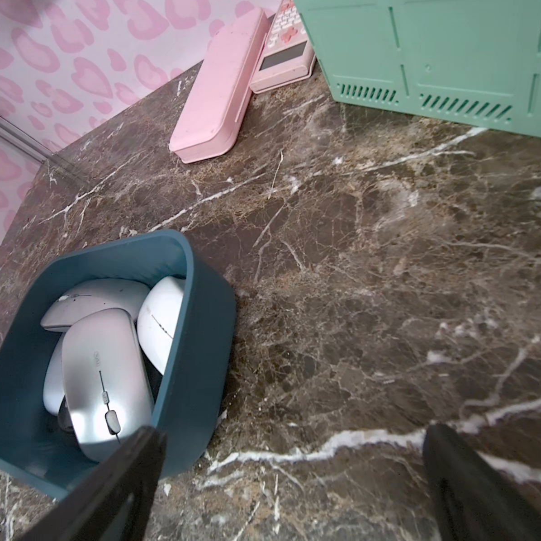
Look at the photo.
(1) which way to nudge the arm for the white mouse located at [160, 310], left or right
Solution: left
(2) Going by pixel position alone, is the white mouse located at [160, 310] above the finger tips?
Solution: yep
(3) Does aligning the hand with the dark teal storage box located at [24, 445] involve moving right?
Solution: nope
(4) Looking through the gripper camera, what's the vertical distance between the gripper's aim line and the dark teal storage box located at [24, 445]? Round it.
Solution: 16 centimeters down
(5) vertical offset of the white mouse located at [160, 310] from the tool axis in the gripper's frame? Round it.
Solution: 5 centimeters down
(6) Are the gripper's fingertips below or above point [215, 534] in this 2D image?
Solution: above
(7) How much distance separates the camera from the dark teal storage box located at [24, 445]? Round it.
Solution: 26 centimeters
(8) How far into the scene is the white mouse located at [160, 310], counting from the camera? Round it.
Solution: 24 centimeters
